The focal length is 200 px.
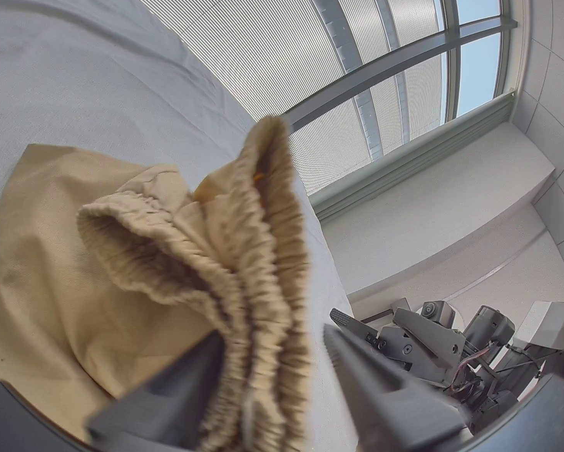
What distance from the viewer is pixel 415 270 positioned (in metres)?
1.803

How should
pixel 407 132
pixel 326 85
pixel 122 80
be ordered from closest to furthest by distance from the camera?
pixel 122 80
pixel 326 85
pixel 407 132

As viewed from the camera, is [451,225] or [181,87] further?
[451,225]

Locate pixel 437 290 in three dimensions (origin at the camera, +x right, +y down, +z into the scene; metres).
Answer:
(1.752, 0.716, 1.858)

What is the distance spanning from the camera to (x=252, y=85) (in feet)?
3.326

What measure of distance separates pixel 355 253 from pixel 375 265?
22.6 cm

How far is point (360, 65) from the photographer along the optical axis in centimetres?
104.5

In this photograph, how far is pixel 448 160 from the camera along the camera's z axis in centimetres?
165.6

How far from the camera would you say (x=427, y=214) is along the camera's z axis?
1650mm

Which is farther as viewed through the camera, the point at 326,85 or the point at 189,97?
the point at 326,85

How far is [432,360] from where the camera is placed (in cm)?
12.2

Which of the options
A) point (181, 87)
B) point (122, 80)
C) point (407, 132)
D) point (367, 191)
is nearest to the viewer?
point (122, 80)

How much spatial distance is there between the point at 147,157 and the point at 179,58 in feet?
1.781

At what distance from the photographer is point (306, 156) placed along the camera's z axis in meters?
1.473

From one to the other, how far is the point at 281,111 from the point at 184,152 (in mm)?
1107

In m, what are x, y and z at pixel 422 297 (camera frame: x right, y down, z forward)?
(1.572, 0.789, 1.902)

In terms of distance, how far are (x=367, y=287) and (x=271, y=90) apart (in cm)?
177.5

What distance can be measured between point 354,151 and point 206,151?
145.5 centimetres

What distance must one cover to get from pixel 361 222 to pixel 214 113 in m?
1.727

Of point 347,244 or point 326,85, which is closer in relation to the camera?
point 326,85

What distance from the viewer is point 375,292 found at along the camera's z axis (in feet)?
6.662

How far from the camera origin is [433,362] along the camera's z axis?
122 millimetres

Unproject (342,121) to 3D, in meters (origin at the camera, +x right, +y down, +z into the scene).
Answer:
(0.434, -0.734, 1.283)
